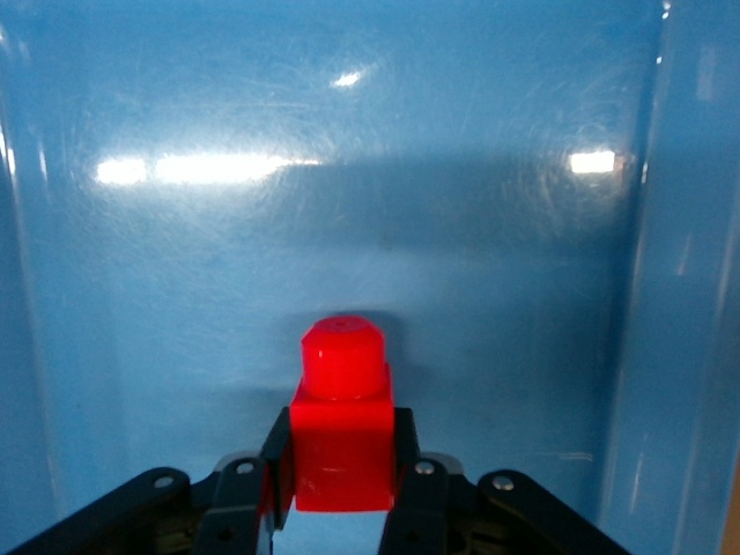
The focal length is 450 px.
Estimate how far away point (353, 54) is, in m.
0.143
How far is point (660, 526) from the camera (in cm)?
15.7
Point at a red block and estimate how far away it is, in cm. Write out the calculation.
Pixel: (342, 404)
Edge pixels: (290, 413), (393, 413)
Size in the image = 393 − 290 = 103 px
Actual size ≈ 3.0 cm
Depth = focal length × actual size / size in the image = 450 × 3.0 / 103 = 13.1 cm
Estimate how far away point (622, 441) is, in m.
0.167
